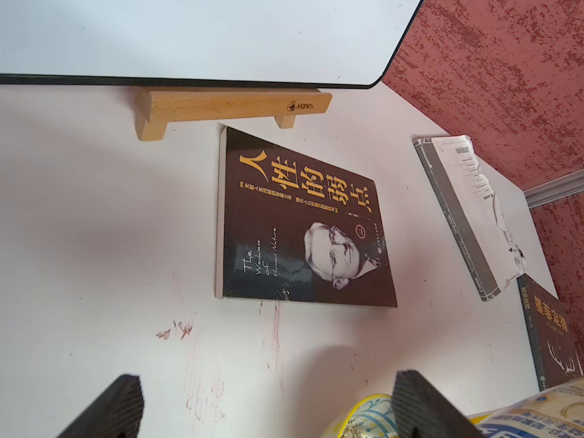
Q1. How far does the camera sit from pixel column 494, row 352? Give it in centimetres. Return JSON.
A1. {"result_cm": 47.8}

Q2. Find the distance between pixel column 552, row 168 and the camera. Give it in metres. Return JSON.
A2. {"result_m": 0.779}

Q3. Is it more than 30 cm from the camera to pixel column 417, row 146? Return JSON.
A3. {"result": true}

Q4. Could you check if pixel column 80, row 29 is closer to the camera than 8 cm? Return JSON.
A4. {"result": false}

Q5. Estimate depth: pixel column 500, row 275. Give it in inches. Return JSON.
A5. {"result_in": 21.3}

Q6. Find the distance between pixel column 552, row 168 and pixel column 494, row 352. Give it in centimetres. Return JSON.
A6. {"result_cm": 52.3}

